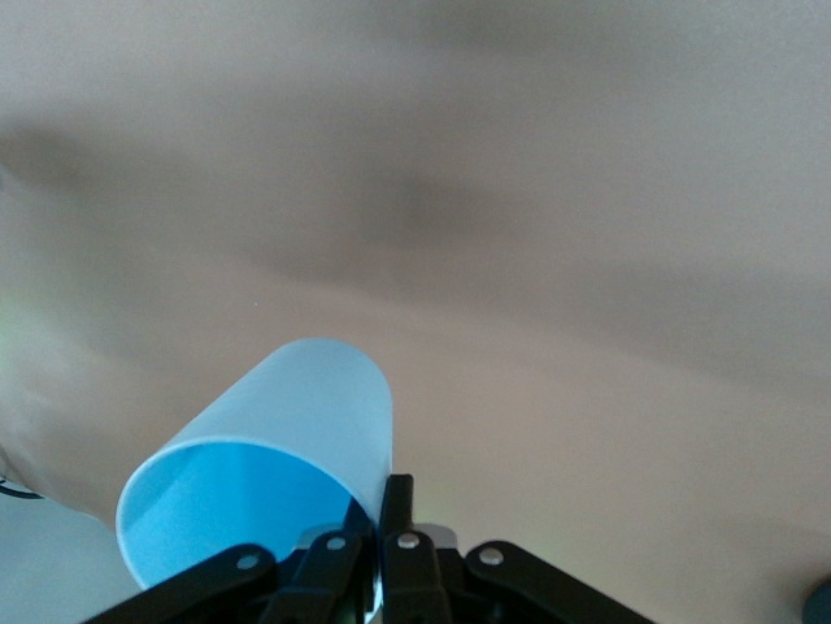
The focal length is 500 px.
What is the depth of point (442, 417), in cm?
42.8
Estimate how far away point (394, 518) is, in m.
0.130
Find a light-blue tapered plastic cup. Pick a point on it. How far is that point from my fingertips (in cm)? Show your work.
Where the fingertips would meet: at (385, 497), depth: about 16.4 cm
Light-blue tapered plastic cup: at (269, 467), depth: about 20.6 cm
Forward = object depth - fingertip depth = 20.6 - 16.4 = 4.2 cm
Right of the fingertips: about -5.1 cm
Down from the fingertips: about 0.3 cm
Straight-line distance = sqrt(forward^2 + right^2 + down^2) = sqrt(4.2^2 + (-5.1)^2 + 0.3^2) = 6.6 cm
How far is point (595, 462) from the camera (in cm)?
39.6
